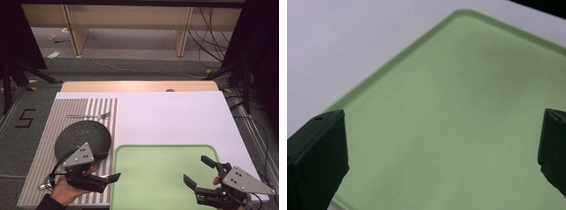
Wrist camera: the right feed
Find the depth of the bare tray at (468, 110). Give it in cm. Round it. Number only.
31
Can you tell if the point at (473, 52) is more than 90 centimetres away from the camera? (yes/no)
no
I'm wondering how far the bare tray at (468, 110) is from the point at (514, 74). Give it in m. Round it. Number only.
0.11
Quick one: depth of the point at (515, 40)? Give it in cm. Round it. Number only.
43
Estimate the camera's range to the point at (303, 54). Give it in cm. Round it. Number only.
33
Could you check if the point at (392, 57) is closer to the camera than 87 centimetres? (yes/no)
yes
